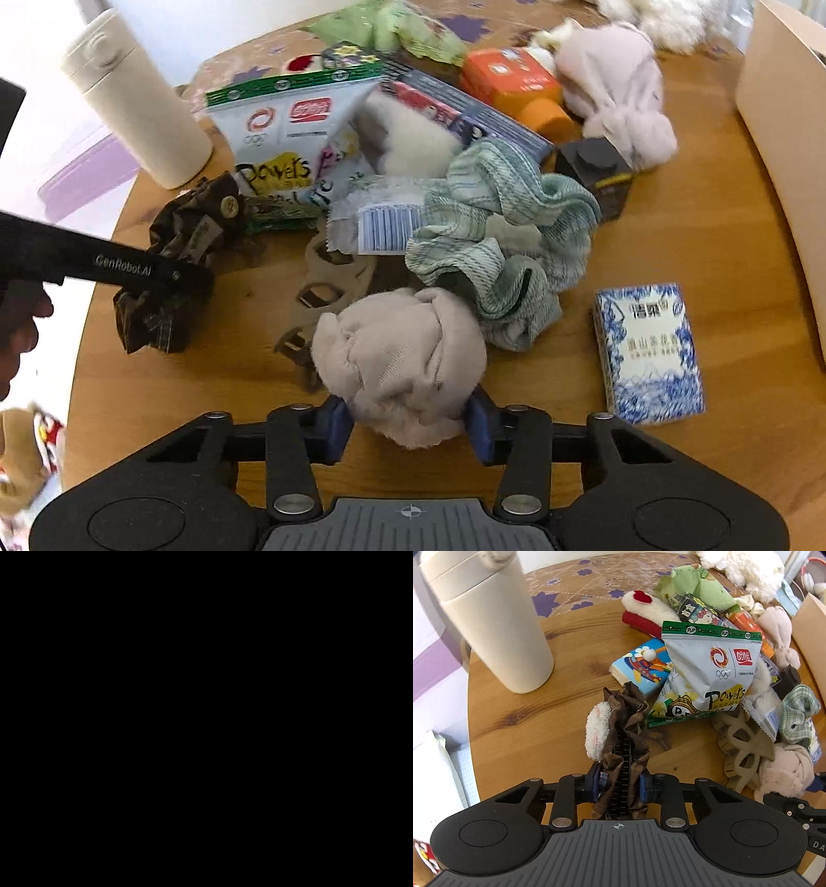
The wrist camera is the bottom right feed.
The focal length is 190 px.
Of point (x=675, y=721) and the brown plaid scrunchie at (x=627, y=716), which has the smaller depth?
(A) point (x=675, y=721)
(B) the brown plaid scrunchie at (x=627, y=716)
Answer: B
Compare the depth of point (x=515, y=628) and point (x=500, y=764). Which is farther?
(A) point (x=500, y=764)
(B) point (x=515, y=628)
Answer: A
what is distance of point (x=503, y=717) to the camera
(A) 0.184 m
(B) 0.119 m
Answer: A
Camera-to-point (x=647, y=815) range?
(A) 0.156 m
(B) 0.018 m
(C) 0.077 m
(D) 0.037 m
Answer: A
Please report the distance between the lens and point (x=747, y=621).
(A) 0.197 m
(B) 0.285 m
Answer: A
